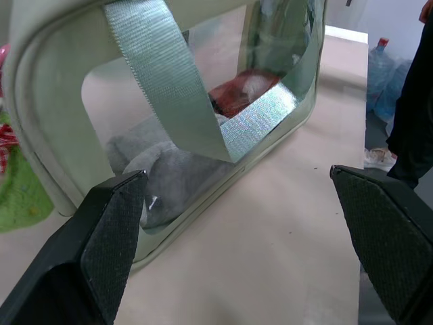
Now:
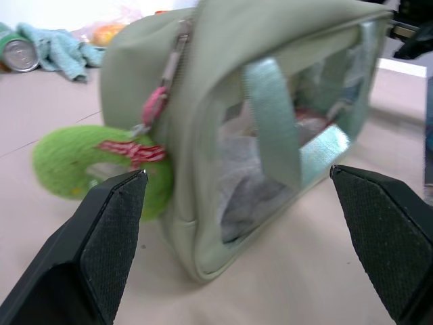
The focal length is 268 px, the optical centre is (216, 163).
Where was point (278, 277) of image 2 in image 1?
[218, 260]
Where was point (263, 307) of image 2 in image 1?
[202, 295]
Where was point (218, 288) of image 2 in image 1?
[151, 282]
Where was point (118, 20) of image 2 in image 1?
out of view
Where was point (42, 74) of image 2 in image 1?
out of view
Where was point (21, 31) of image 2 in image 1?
out of view
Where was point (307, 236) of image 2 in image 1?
[250, 212]
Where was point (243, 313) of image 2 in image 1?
[180, 305]
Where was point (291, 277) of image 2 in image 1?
[233, 258]
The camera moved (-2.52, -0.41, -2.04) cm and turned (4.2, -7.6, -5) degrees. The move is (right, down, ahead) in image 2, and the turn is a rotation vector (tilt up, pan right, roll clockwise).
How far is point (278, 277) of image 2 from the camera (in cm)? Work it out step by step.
Match in image 1: (218, 260)
Lens distortion: small
Without the rotation = (218, 260) rotated by (-4.2, 7.6, 5) degrees = (245, 285)
Shift in x = 245 − 278 = -33 px
Pixels from centre = 245 − 216 = 29 px
Depth = (focal length × move right − pixels from centre × move ahead) ÷ shift = (268 × (-2.52) − 29 × (-2.04)) ÷ (-33) = (-675.36 − (-59.16)) ÷ (-33) = -616.2 ÷ (-33) = 18.7 cm
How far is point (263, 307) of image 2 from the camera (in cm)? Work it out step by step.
Match in image 1: (202, 295)
Lens distortion: small
Without the rotation = (202, 295) rotated by (-4.2, 7.6, 5) degrees = (225, 320)
Shift in x = 225 − 263 = -38 px
Pixels from centre = 225 − 216 = 9 px
Depth = (focal length × move right − pixels from centre × move ahead) ÷ shift = (268 × (-2.52) − 9 × (-2.04)) ÷ (-38) = (-675.36 − (-18.36)) ÷ (-38) = -657 ÷ (-38) = 17.3 cm
